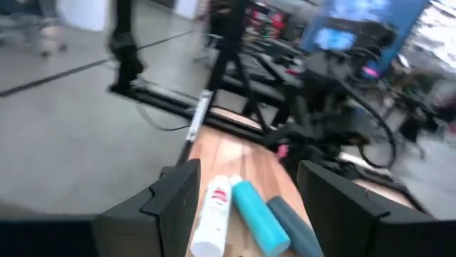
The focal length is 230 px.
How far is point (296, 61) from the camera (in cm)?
127.4
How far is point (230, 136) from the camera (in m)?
0.698
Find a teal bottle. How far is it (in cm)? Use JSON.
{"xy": [254, 207], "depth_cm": 41.4}
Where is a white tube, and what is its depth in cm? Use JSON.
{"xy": [213, 210], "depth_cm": 36.5}
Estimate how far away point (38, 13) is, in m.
2.531
